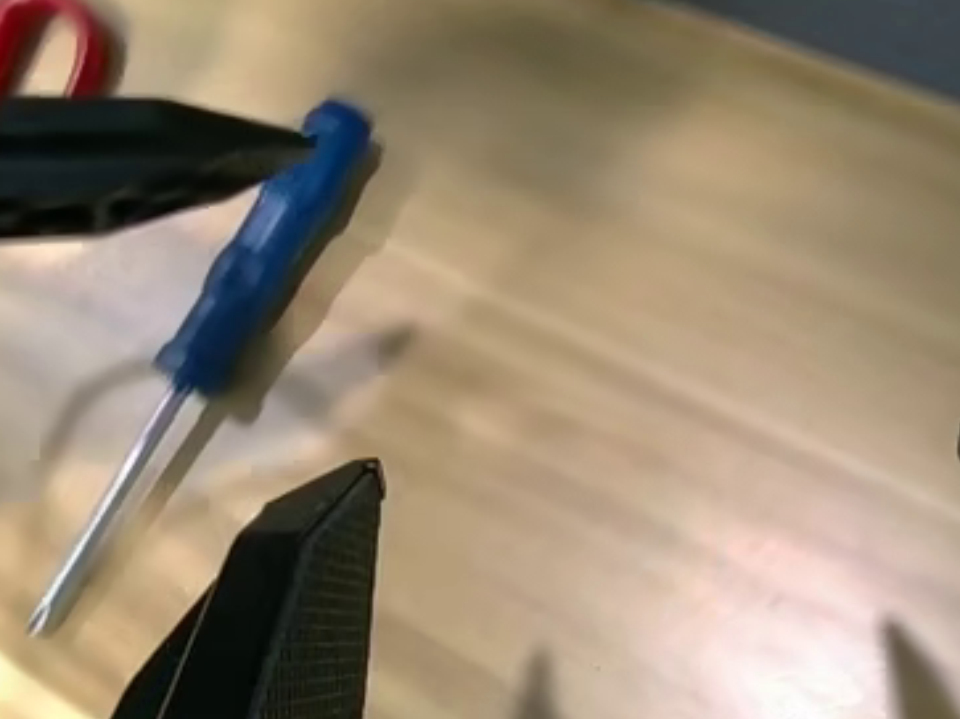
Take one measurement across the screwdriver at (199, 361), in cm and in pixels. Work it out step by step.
Actual size ≈ 15.9 cm
Edges: (32, 635), (353, 109)
Apparent size = √((353 - 32)² + (635 - 109)²) = 616 px
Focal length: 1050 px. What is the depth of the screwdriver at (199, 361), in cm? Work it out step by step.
Distance = focal length · actual size / apparent size = 1050 · 15.9 / 616 = 27.1 cm
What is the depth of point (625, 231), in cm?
27.7
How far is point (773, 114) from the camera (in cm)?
28.3
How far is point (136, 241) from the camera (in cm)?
29.3
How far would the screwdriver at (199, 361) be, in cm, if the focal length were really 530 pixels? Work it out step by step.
Distance = focal length · actual size / apparent size = 530 · 15.9 / 616 = 13.7 cm
